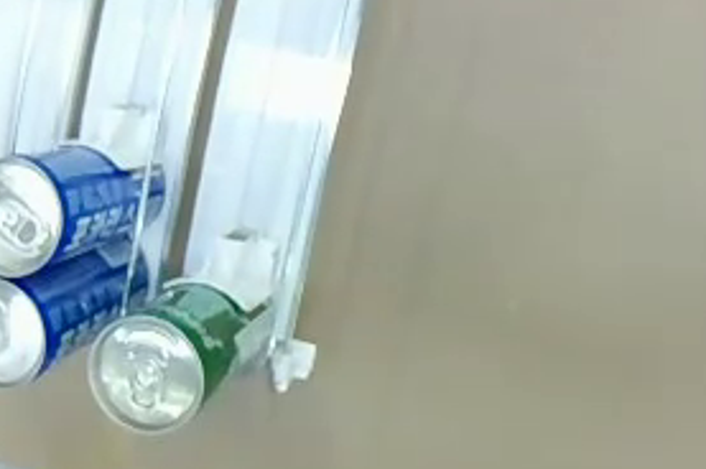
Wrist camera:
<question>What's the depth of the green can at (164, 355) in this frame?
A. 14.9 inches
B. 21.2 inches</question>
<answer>A</answer>
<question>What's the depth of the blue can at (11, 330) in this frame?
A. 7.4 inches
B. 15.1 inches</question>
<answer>B</answer>
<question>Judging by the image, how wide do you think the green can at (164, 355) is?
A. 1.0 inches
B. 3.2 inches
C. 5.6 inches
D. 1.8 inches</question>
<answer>D</answer>
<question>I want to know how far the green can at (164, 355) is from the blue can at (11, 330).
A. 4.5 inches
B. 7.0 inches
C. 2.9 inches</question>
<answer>C</answer>
